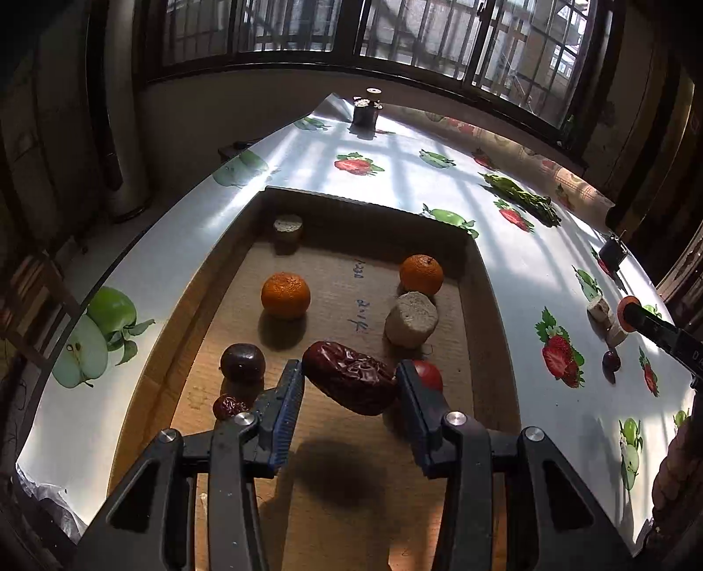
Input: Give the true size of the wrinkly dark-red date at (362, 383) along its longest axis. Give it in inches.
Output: approx. 1.8 in
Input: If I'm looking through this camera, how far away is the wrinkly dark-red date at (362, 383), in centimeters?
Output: approx. 11.1 cm
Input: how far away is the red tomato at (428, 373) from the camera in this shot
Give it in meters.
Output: approx. 0.146 m
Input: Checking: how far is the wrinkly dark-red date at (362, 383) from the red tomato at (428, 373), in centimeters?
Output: approx. 5.4 cm
